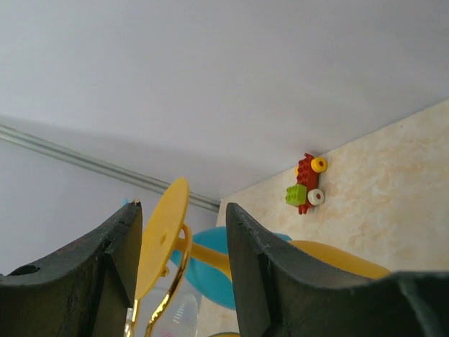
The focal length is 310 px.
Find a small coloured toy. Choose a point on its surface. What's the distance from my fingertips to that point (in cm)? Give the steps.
Where the fingertips would meet: at (181, 209), depth ≈ 14.9 cm
Small coloured toy: at (305, 196), depth ≈ 55.6 cm
Ahead = object depth - fingertip depth = 55.6 - 14.9 = 40.7 cm
Right of the fingertips ≈ 21.0 cm
Down from the fingertips ≈ 3.5 cm
Total distance = √(ahead² + right² + down²) = √(40.7² + 21.0² + 3.5²) = 45.9 cm
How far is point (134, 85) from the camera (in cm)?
54.9
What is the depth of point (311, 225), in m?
0.558
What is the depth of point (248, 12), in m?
0.368
